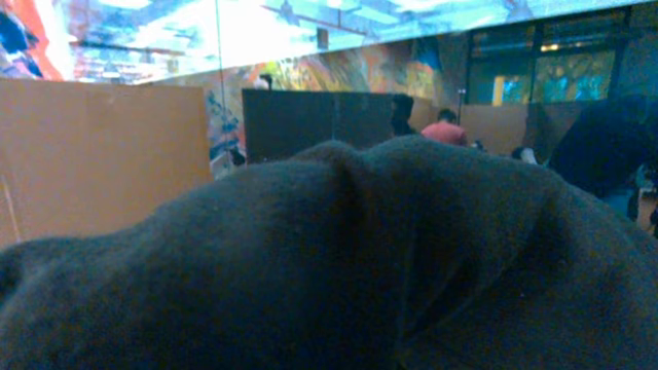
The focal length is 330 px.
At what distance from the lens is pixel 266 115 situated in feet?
3.541

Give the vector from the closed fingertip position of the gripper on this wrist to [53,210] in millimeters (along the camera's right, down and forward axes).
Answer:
(-503, 14, 515)

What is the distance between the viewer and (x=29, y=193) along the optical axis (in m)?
0.579

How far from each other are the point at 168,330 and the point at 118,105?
74.7 centimetres

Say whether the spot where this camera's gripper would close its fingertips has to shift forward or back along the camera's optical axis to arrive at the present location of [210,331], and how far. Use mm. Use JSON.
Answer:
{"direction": "back", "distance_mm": 27}

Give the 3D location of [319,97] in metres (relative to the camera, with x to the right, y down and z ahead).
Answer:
(-0.024, -0.302, 1.164)

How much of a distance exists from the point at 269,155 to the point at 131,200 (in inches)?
18.56

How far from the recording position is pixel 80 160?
2.078 feet

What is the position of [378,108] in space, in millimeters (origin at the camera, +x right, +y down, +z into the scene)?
(213, -305, 1349)

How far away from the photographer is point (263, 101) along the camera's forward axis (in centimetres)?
106.8

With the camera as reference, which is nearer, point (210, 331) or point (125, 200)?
point (210, 331)

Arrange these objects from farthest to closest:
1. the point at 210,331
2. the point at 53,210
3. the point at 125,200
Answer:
the point at 125,200
the point at 53,210
the point at 210,331

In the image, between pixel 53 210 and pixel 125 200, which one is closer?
pixel 53 210

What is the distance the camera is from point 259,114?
1.069 meters

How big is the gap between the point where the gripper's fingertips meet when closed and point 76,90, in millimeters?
729

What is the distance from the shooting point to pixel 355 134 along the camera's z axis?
1.284 meters

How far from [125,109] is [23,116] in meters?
0.165

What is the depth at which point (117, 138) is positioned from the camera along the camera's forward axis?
0.680 meters

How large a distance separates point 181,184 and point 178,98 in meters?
0.203

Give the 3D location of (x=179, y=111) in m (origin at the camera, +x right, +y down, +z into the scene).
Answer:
(-0.341, -0.168, 0.773)

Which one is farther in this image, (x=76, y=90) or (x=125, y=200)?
(x=125, y=200)

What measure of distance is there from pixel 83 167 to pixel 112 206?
9.6 cm

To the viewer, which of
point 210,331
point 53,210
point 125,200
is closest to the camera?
point 210,331

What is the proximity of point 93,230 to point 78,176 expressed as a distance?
113 millimetres

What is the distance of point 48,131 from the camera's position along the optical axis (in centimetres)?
59.0

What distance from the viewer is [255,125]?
3.500 feet
